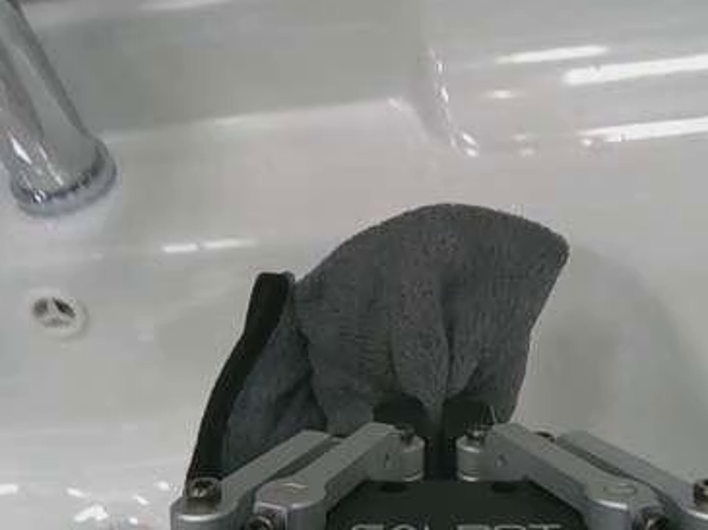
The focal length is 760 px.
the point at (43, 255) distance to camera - 13.8 inches
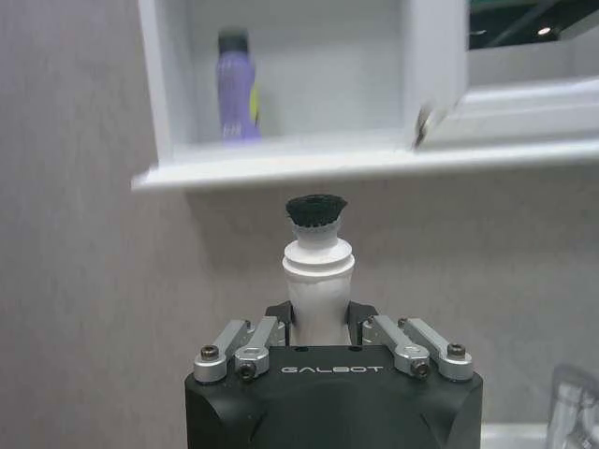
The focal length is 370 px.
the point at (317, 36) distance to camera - 17.4 inches
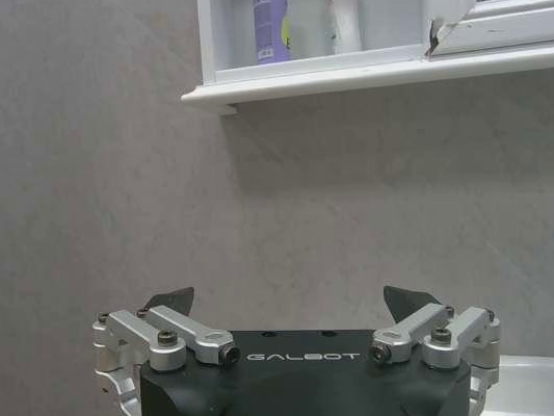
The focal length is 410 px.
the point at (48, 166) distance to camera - 27.2 inches
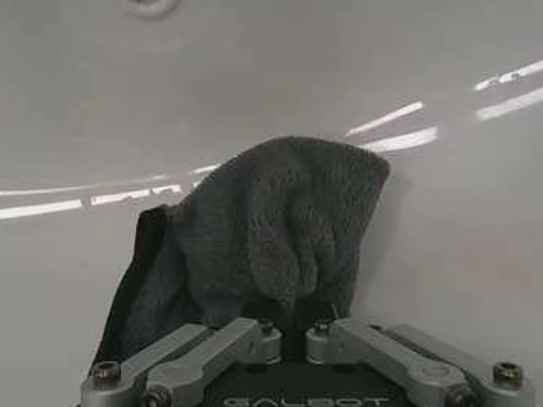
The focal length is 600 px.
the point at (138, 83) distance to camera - 9.8 inches
